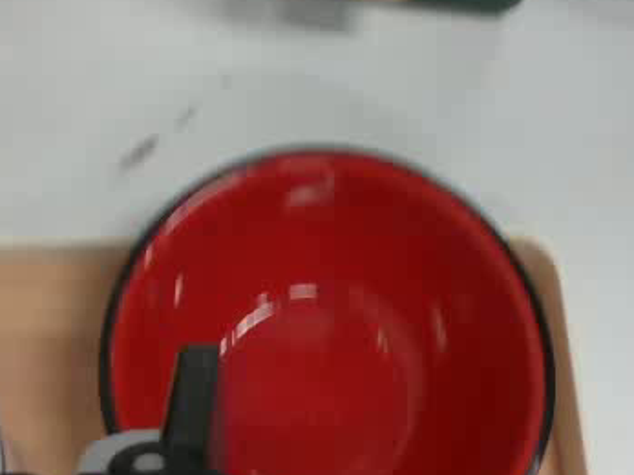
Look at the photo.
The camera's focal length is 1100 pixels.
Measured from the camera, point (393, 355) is 434 mm away.
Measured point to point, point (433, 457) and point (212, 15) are 214 mm apart.
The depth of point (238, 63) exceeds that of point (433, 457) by 65 mm.
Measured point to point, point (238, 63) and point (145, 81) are 41 mm apart.
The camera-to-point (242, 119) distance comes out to 473 mm.
